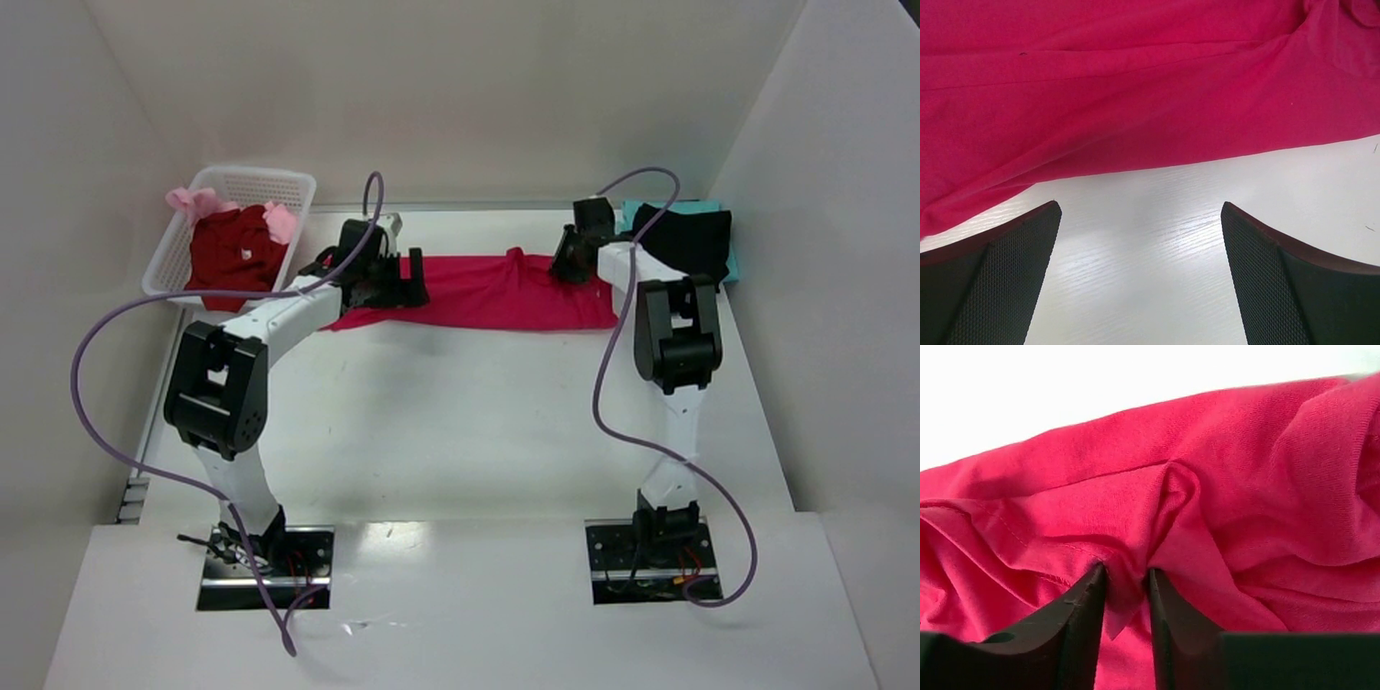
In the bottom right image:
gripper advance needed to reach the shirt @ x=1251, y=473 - 1.3 cm
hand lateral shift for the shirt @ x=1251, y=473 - right by 4.4 cm
